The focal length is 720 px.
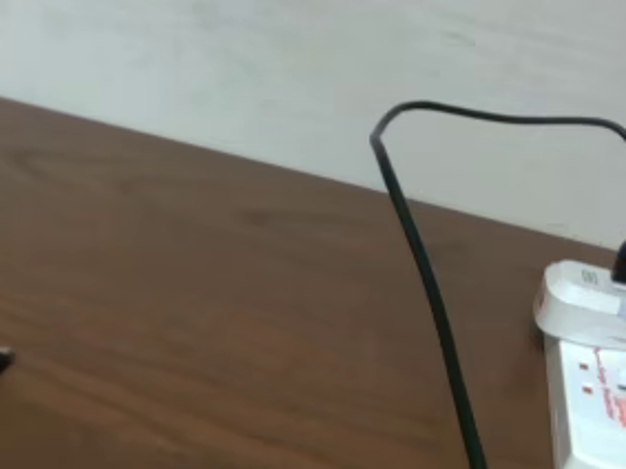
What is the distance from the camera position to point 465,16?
556mm

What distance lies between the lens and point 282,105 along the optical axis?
0.612 metres

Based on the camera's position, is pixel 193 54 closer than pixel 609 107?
No

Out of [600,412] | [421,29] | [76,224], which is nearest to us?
[600,412]

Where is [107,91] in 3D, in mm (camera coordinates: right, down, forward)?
(-181, -125, 640)

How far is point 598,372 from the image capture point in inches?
15.34

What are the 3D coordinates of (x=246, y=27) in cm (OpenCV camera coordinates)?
(-5.4, -16.7, 59.2)

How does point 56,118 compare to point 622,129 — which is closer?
point 622,129

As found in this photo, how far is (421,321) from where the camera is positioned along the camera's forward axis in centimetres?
45.4

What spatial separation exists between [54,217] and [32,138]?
0.139m

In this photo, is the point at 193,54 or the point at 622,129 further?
the point at 193,54

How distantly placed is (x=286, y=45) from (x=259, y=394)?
1.063 feet

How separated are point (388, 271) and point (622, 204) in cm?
22.7

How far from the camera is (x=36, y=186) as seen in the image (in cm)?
52.9

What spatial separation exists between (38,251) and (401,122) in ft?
0.996

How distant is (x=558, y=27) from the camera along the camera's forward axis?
0.548m

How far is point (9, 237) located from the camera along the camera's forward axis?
0.463m

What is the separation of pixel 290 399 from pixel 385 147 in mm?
297

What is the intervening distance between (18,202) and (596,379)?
1.287ft

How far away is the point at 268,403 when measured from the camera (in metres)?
0.363

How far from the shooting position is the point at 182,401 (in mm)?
355

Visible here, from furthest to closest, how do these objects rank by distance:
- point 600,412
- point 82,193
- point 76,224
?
point 82,193 > point 76,224 > point 600,412

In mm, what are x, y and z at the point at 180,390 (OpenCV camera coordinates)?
(-67, 79, 361)
